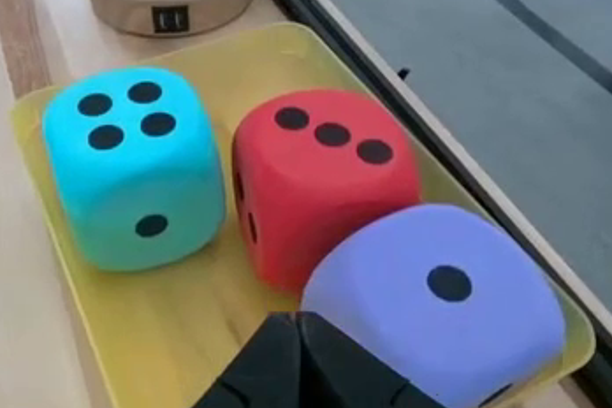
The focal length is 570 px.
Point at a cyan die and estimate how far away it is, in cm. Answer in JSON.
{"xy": [131, 164], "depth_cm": 26.3}
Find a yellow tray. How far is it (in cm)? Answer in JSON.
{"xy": [187, 384], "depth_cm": 28.3}
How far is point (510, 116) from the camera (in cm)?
166.2
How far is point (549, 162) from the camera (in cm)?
155.0
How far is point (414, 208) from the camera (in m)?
0.247
